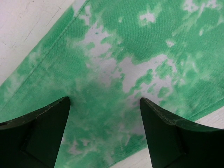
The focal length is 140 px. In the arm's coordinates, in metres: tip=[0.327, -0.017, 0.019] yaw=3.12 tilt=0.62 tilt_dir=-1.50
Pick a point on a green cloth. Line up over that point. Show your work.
Green cloth: at (115, 70)
Spot straight below the gripper: (104, 100)
Error right in the image ≈ 0.012 m
Error up in the image ≈ 0.033 m
Image right, in the arm's axes = (cos(yaw), sin(yaw)) = (cos(3.12), sin(3.12)) = (-1.000, 0.022)
Image up, in the arm's axes = (-sin(yaw), cos(yaw)) = (-0.022, -1.000)
Move = error right · image right + error up · image up = 0.012 · (-1.000, 0.022) + 0.033 · (-0.022, -1.000) = (-0.013, -0.033) m
Target = tip + move = (0.327, -0.017) + (-0.013, -0.033) = (0.314, -0.050) m
Distance to move = √((-0.013)² + (-0.033)²) = 0.035 m
Lined up before the move (within 0.02 m)? 0.035 ≥ 0.02, so no
